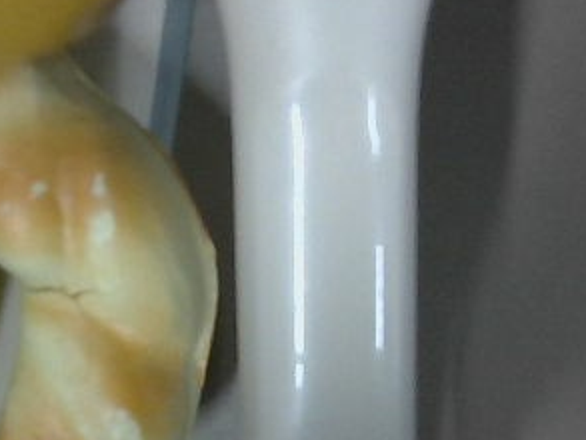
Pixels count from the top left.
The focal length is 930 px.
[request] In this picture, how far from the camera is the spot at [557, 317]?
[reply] The range from the camera to the spot at [557, 317] is 0.179 m.
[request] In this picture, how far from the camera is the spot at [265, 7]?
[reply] The range from the camera to the spot at [265, 7] is 0.115 m.
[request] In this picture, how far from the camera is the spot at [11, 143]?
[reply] The range from the camera to the spot at [11, 143] is 0.139 m.
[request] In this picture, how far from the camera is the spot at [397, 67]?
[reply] The range from the camera to the spot at [397, 67] is 0.118 m.
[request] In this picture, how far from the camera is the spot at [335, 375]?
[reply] The range from the camera to the spot at [335, 375] is 0.121 m.
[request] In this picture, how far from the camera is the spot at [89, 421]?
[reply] The range from the camera to the spot at [89, 421] is 0.139 m.
